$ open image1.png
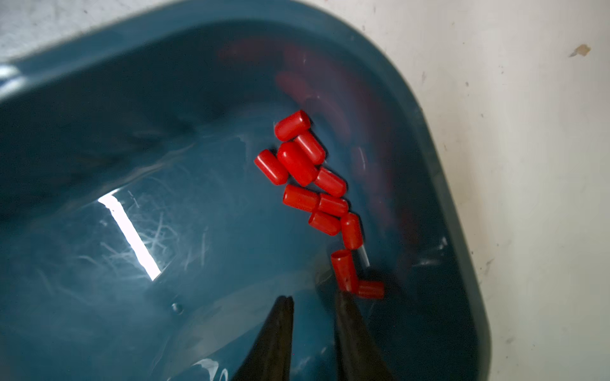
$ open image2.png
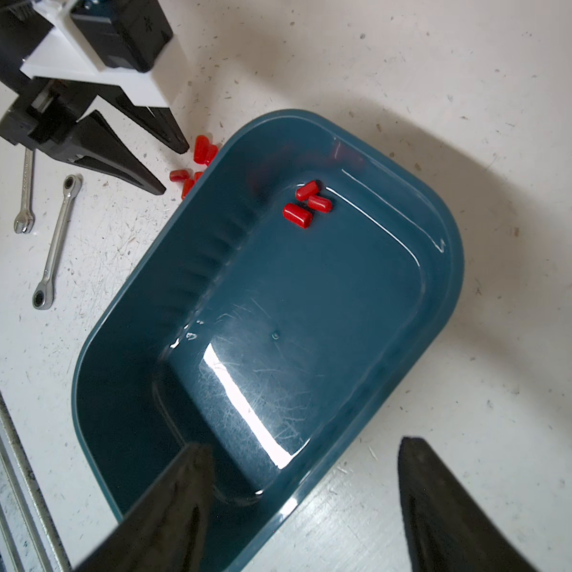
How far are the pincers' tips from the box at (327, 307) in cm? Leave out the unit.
14

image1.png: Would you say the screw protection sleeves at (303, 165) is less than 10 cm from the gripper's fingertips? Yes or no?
Yes

